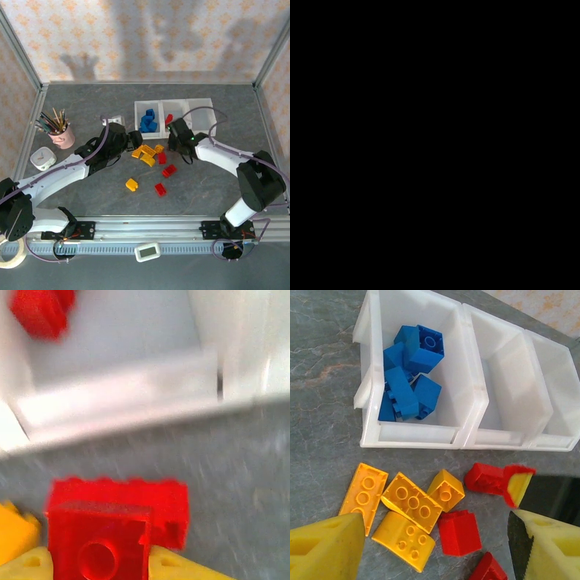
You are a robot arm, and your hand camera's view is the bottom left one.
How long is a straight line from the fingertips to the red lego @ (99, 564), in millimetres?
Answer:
10 millimetres
